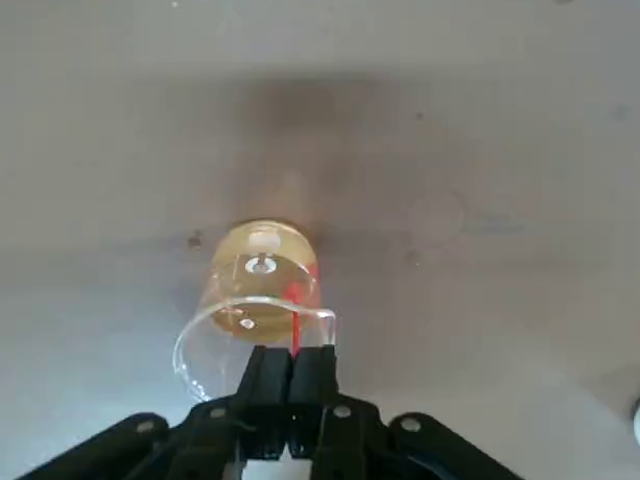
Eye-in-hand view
Along the camera's viewing axis, the point at (502, 104) is 23.5 cm out.
The z-distance from the camera to the point at (228, 39) is 21.3 cm.
Seen from the camera, of the point at (515, 271) and the point at (15, 133) the further one is the point at (515, 271).
The estimated depth of the point at (187, 82) from the camera is 22.2 cm.
The point at (265, 185) is at a depth of 25.1 cm.
From the viewpoint of this photo, the point at (476, 219) is 26.9 cm away.
